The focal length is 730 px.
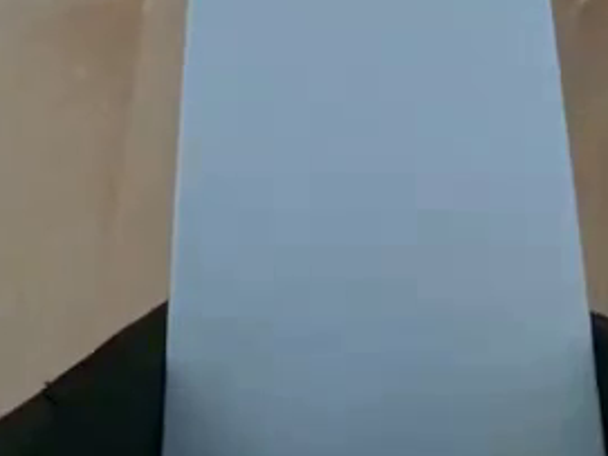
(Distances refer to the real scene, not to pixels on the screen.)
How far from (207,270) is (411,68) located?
35 mm

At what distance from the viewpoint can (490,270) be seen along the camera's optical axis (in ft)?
0.273

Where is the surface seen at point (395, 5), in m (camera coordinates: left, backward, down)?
(-0.012, -0.093, -0.028)

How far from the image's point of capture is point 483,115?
0.291 feet

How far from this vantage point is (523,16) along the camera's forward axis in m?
0.093

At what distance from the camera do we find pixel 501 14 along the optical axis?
0.093 meters

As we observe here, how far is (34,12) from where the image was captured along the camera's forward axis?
148 mm

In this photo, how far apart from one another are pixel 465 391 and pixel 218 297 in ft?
0.095

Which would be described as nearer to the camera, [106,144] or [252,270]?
[252,270]

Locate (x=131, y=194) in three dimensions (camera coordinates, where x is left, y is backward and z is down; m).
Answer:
(0.032, -0.137, -0.006)

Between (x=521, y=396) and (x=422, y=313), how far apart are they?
0.045 ft

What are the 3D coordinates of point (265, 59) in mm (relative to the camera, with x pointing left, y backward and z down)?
(5, -90, -21)

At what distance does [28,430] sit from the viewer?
0.066 metres

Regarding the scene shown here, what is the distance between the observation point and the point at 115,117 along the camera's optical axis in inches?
5.55

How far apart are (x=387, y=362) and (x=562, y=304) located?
0.021 m

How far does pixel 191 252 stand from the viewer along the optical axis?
8.4 cm

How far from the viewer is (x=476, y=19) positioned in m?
0.093

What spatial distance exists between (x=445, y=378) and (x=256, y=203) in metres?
0.029

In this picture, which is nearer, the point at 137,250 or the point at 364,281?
the point at 364,281

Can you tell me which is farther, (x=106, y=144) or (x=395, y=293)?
(x=106, y=144)
